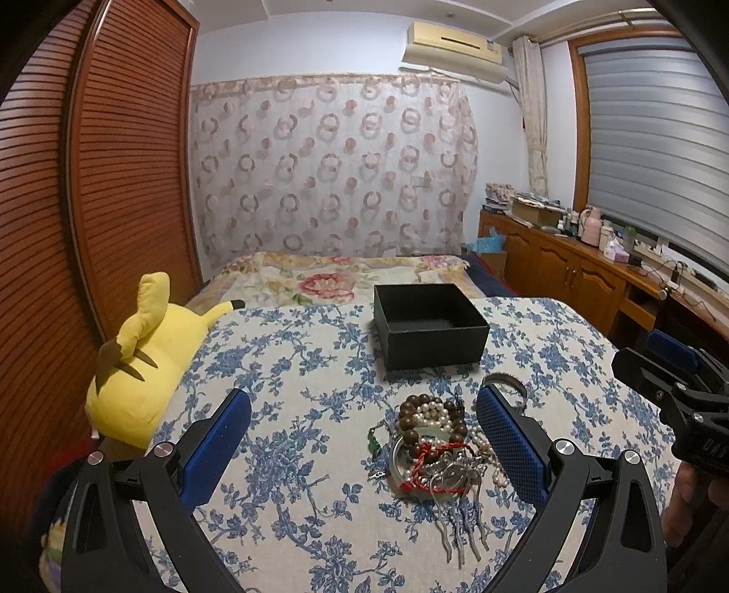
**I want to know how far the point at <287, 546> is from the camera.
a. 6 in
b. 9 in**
a

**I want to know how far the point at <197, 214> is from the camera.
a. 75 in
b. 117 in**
a

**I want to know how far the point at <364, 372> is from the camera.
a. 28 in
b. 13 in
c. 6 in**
b

